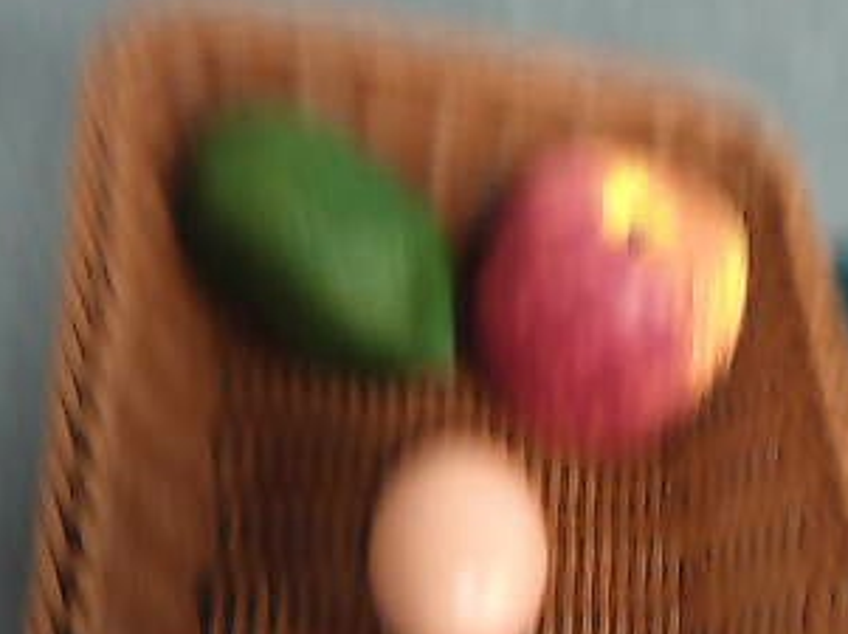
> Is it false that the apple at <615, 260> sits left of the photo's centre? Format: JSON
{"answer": "yes"}
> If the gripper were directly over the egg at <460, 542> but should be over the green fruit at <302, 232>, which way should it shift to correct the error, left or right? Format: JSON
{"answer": "left"}
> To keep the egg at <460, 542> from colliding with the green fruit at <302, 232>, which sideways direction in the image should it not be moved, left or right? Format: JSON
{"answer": "left"}
